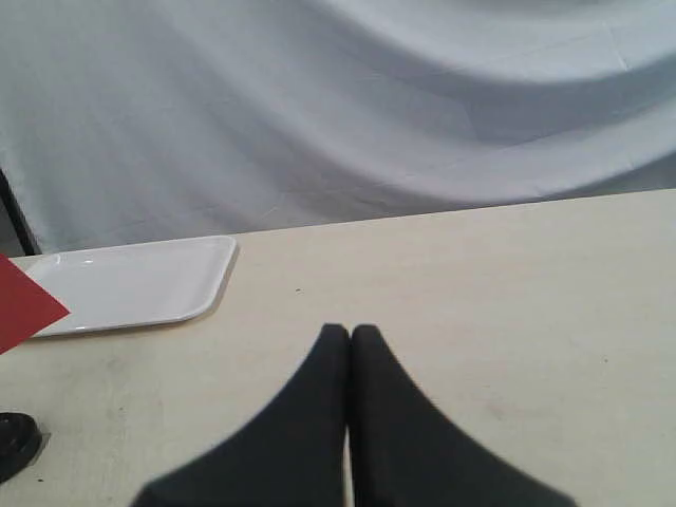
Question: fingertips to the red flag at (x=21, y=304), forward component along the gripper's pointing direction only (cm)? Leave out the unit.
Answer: 22.3

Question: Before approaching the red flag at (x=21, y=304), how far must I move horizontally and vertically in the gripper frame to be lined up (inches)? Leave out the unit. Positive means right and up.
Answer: -8.5, -3.9

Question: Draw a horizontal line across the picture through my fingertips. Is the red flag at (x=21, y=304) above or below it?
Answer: above

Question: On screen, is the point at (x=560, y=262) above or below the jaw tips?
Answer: above

